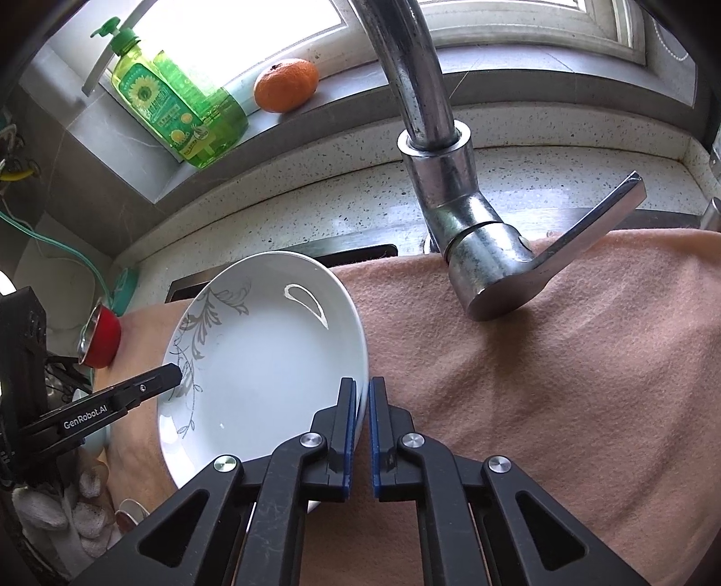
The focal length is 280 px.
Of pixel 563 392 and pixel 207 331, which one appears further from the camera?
pixel 207 331

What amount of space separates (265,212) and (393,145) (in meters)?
0.18

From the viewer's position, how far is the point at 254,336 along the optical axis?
0.19 meters

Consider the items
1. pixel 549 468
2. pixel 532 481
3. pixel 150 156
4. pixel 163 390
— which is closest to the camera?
pixel 532 481

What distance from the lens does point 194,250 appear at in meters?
0.37

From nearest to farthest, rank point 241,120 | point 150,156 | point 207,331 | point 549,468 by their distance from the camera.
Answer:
1. point 549,468
2. point 207,331
3. point 241,120
4. point 150,156

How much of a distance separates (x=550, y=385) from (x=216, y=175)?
0.41 meters

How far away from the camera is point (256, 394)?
17.0cm

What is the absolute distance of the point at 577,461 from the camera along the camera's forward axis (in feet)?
0.28

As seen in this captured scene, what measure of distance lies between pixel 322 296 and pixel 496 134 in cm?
23.1

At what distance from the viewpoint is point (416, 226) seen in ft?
0.72

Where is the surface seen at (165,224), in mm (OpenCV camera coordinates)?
(-344, -154, 379)

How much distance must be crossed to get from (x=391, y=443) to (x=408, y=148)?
0.399ft

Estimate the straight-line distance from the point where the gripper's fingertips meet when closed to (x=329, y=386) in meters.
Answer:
0.03

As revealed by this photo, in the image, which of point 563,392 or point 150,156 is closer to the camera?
point 563,392

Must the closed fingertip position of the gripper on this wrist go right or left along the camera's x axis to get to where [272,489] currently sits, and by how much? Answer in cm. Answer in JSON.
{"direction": "left", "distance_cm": 2.3}

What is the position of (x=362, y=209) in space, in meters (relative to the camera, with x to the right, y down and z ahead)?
(0.001, -0.098, 0.252)

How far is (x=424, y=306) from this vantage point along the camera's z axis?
0.15 meters

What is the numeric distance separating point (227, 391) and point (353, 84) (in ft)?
1.02

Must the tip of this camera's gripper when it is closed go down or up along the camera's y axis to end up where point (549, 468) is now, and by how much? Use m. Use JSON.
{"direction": "down", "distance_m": 0.035}

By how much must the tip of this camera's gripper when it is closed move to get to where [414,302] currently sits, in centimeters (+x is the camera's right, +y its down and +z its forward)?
(2.8, -4.2, 2.5)

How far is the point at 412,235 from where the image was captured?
0.22m

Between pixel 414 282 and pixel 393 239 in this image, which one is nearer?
pixel 414 282

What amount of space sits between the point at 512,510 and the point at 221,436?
0.612 ft

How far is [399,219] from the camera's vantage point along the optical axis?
0.23 metres

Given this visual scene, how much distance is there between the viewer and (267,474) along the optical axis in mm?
61

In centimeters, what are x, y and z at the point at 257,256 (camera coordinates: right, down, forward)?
(-7.3, -3.9, 18.3)
